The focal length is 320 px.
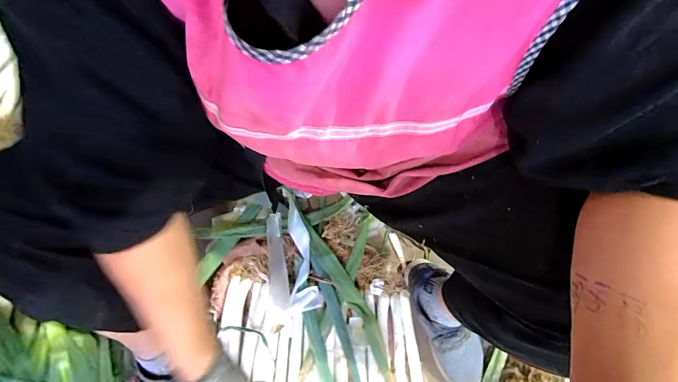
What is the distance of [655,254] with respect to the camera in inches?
7.60

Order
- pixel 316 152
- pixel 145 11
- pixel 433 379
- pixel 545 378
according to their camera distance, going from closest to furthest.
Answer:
pixel 145 11 → pixel 316 152 → pixel 545 378 → pixel 433 379

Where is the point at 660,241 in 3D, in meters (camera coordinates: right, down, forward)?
(0.195, 0.030, 0.195)

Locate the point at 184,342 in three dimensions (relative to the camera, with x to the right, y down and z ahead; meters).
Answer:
(-0.143, 0.140, 0.298)

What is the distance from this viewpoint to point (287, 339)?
61.9cm

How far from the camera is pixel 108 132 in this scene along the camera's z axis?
0.245 meters

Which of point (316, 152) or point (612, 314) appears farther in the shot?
point (316, 152)

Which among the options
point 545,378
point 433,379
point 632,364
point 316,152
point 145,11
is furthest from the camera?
point 433,379

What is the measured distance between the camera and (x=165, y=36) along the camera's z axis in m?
0.227

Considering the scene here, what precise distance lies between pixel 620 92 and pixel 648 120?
2.4 centimetres

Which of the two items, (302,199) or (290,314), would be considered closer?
(290,314)

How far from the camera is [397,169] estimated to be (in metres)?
0.327

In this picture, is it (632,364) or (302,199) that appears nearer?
(632,364)

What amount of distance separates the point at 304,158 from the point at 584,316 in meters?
0.237

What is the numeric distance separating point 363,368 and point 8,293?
53.2 centimetres

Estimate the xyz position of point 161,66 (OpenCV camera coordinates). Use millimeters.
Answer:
(-128, -90, 233)

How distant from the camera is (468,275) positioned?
34.9 cm

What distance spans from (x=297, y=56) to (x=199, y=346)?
28.0cm

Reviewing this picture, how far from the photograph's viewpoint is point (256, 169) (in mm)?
425

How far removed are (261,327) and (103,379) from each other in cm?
30.6

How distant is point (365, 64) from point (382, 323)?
543 millimetres

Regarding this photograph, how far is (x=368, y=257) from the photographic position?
2.189 ft

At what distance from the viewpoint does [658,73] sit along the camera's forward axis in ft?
0.580
